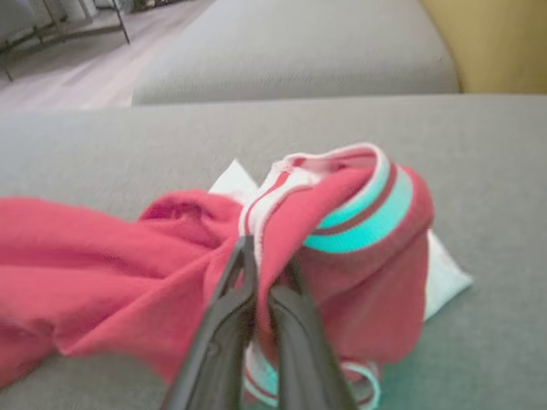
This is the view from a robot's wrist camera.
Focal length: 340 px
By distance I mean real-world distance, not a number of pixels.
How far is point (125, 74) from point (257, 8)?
about 1.191 m
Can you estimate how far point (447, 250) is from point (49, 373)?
about 0.226 m
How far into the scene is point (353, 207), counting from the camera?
about 0.096 m
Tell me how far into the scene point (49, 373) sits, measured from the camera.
about 0.170 m
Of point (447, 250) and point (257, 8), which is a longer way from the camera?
point (257, 8)
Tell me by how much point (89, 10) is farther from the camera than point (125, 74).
about 1.174 m
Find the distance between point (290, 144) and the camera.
about 0.298 m
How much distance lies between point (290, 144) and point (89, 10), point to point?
about 3.414 m
